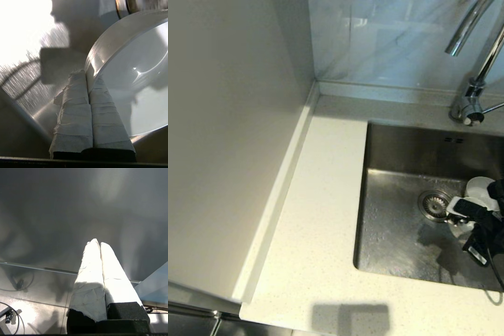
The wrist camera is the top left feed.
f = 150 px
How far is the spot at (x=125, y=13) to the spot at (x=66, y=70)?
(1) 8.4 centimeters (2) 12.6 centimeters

2

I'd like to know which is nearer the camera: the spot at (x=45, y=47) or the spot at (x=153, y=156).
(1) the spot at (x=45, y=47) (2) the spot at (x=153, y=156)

1

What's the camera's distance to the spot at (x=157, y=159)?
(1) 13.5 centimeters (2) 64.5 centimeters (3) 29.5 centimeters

3

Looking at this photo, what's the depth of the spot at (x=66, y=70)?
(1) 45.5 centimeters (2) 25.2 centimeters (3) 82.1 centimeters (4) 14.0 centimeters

2

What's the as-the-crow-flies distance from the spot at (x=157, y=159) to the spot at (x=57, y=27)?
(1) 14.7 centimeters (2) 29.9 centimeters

2

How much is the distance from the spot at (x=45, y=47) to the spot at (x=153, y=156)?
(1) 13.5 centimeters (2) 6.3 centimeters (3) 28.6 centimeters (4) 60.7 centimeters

3

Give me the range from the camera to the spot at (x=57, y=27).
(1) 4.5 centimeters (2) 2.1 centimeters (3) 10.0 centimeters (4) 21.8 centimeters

4

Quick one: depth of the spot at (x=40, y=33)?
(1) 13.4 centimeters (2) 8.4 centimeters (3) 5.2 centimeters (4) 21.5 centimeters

4

